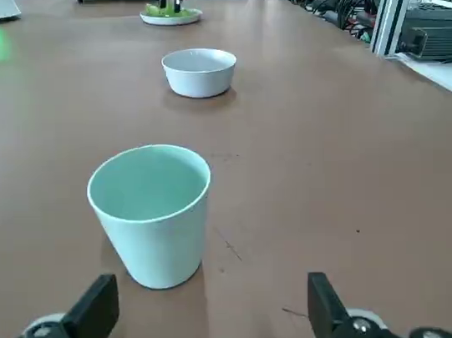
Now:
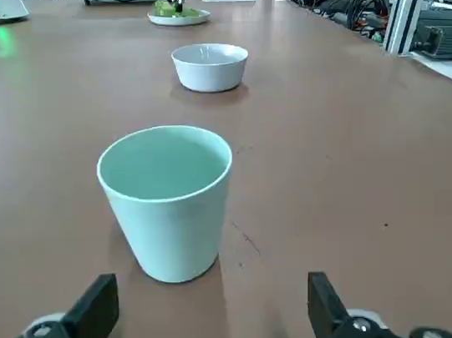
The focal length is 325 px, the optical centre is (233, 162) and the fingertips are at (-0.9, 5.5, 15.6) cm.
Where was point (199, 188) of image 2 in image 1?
[181, 207]
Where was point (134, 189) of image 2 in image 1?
[122, 206]
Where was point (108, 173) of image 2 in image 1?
[97, 194]
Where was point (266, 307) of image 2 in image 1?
[252, 311]
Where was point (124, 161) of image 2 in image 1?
[112, 181]
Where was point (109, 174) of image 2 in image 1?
[98, 194]
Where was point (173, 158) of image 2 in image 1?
[160, 174]
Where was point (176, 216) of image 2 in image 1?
[161, 234]
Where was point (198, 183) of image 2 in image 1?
[181, 199]
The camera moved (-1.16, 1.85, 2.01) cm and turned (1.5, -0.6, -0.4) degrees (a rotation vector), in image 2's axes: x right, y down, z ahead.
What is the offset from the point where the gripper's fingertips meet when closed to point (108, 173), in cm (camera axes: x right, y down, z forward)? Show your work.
Same point in image 1: (97, 194)
Lens distortion: small
Corrected for the turn = (97, 194) rotated by (-1.5, 0.6, 0.4) degrees = (100, 202)
Shift in y = 202 - 173 = 29 px
Pixels from centre = 202 - 162 = 40 px
Depth = (focal length · move down - pixels from centre · move ahead) / shift = (325 · 1.85 - 40 · 2.01) / 29 = (601.25 - 80.4) / 29 = 520.85 / 29 = 18.0 cm
Right of the camera = (x - centre x) · depth / focal length = (108 - 233) · 18.0 / 325 = -6.9 cm
Down from the camera = (y - centre y) · depth / focal length = (173 - 162) · 18.0 / 325 = 0.6 cm
From the fingertips = (right, down, depth) - fingertips = (-6.9, 0.6, 18.0) - (-0.9, 5.5, 15.6) = (-6.0, -4.9, 2.4) cm
Between the fingers? no
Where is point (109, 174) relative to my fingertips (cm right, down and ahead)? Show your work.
Same point in image 1: (98, 194)
Lens distortion: small
Corrected for the turn = (98, 194) rotated by (-1.5, 0.6, 0.4) degrees = (101, 202)
Shift in y = 202 - 174 = 28 px
Pixels from centre = 202 - 162 = 40 px
Depth = (focal length · move down - pixels from centre · move ahead) / shift = (325 · 1.85 - 40 · 2.01) / 28 = (601.25 - 80.4) / 28 = 520.85 / 28 = 18.6 cm
Right of the camera = (x - centre x) · depth / focal length = (109 - 233) · 18.6 / 325 = -7.1 cm
Down from the camera = (y - centre y) · depth / focal length = (174 - 162) · 18.6 / 325 = 0.7 cm
From the fingertips = (right, down, depth) - fingertips = (-7.1, 0.7, 18.6) - (-0.9, 5.5, 15.6) = (-6.2, -4.8, 3.0) cm
Between the fingers? no
